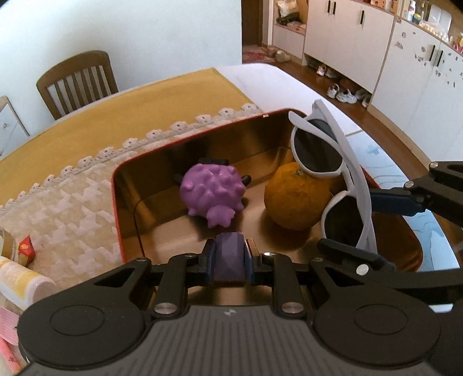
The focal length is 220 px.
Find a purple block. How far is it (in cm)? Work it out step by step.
Pixel: (229, 243)
Opposite edges: (229, 232), (229, 281)
Span in the image = 281 - 232 = 49 px
Physical span: about 3.4 cm
Distance from the camera = focal length * physical span / span in the image = 220 * 3.4 / 49 = 15.3 cm
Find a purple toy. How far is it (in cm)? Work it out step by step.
Pixel: (213, 191)
Opposite edges: (208, 227), (215, 164)
Span in the image = sqrt((215 - 208)^2 + (227 - 164)^2) = 63 px
Physical span: about 4.7 cm
Distance from the camera = focal length * physical span / span in the image = 220 * 4.7 / 63 = 16.4 cm
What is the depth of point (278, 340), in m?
0.043
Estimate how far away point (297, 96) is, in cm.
32.7
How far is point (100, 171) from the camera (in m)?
0.237
